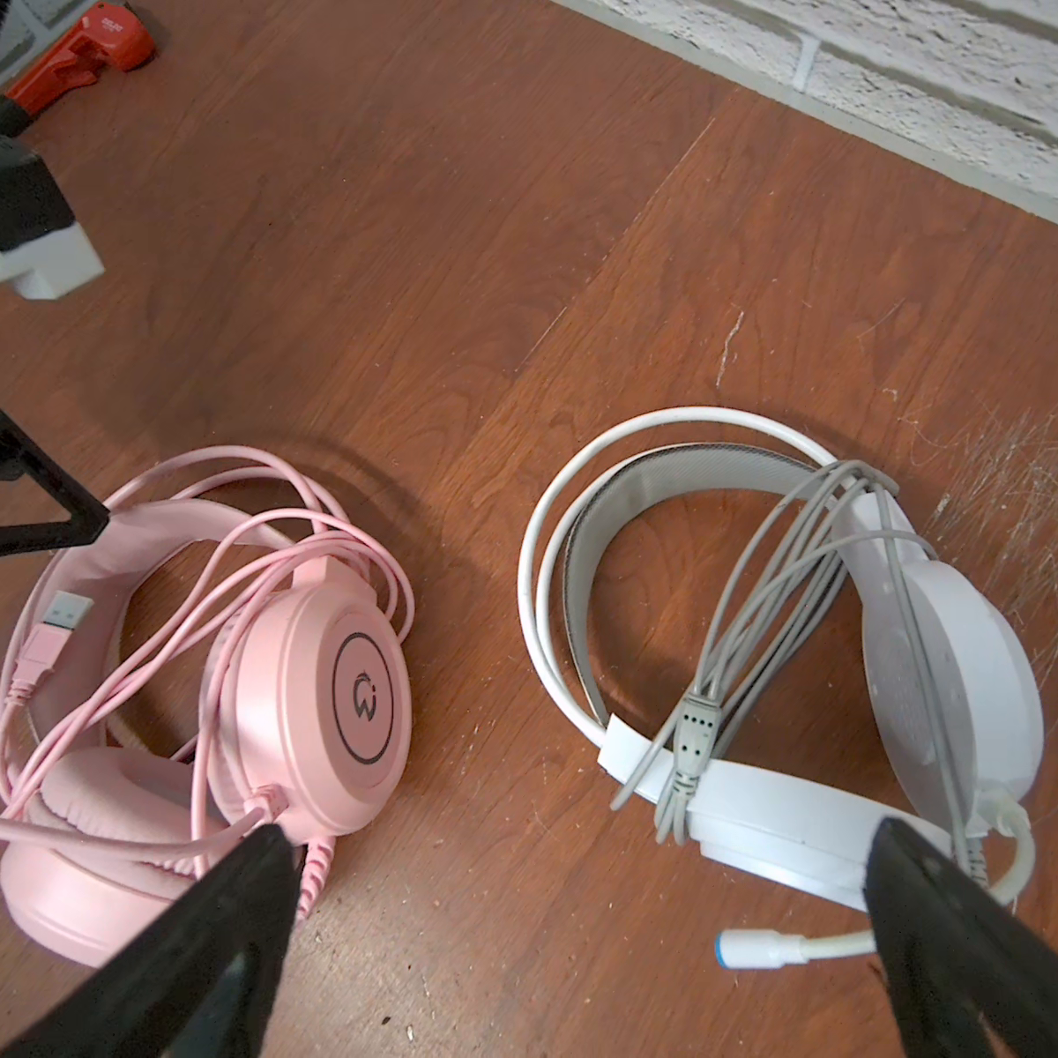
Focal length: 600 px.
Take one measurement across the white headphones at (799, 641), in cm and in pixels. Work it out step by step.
Actual size ≈ 16.9 cm
Opposite edges: (722, 861), (862, 464)
Apparent size = √((862 − 722)² + (861 − 464)²) = 421 px
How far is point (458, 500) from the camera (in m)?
0.343
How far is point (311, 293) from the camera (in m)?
0.398
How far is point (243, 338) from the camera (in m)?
0.390
